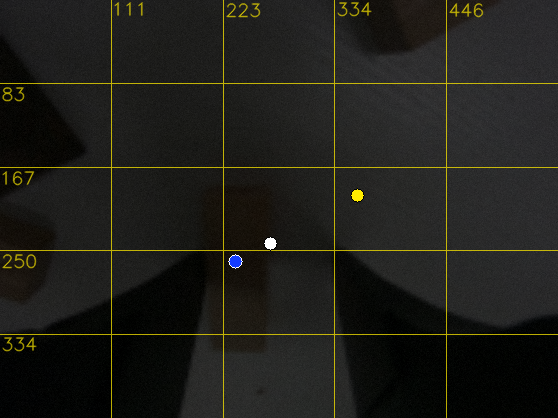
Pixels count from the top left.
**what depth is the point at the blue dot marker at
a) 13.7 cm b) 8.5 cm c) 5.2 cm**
a)

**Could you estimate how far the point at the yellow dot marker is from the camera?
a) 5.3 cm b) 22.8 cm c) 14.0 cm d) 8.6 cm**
c)

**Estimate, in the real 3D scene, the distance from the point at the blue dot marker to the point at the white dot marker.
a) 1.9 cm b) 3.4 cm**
a)

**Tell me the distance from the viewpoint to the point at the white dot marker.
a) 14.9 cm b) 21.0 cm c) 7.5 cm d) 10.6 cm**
a)

